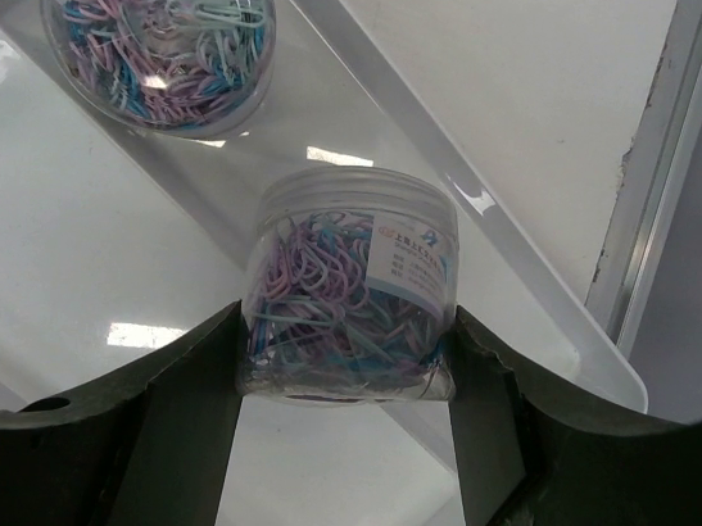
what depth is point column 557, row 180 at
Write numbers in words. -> eight inches
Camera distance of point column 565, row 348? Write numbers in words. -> nine inches
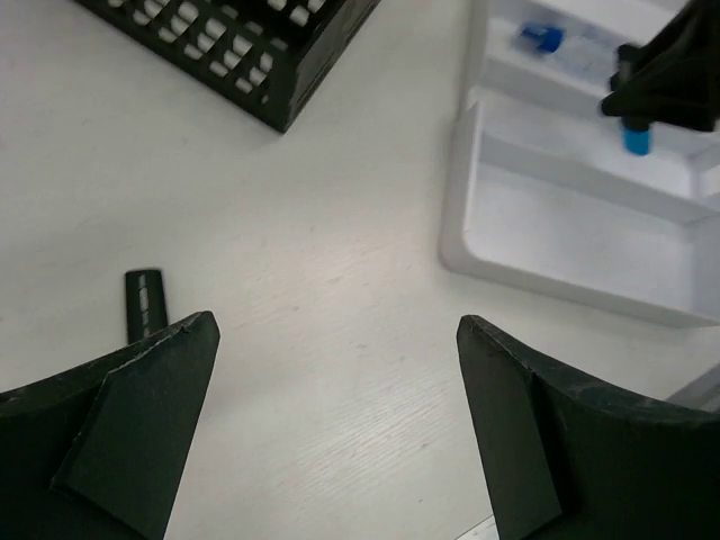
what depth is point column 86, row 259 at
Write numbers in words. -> twelve inches
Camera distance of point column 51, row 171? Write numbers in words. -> twelve inches
